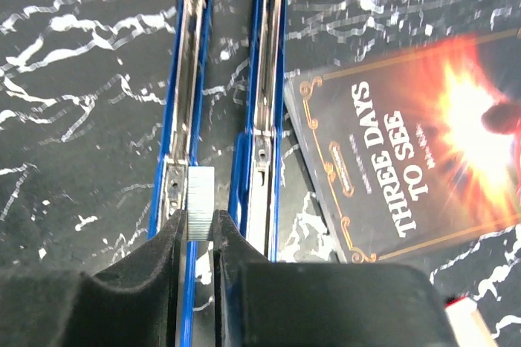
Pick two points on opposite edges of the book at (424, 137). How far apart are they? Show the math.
Physical size ≈ 14.4 cm
Opposite edges: (404, 49), (450, 245)
Size in pixels = sqrt((450 - 404)^2 + (245 - 49)^2) = 201 px
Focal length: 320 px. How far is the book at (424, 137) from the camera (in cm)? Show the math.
Distance from the camera = focal length * physical size / size in pixels = 320 * 14.4 / 201 = 22.9 cm
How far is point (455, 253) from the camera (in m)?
0.228
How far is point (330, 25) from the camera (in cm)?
26.3
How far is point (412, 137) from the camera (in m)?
0.233
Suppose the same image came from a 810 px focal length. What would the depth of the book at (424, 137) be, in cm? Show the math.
Distance from the camera = focal length * physical size / size in pixels = 810 * 14.4 / 201 = 58.0 cm
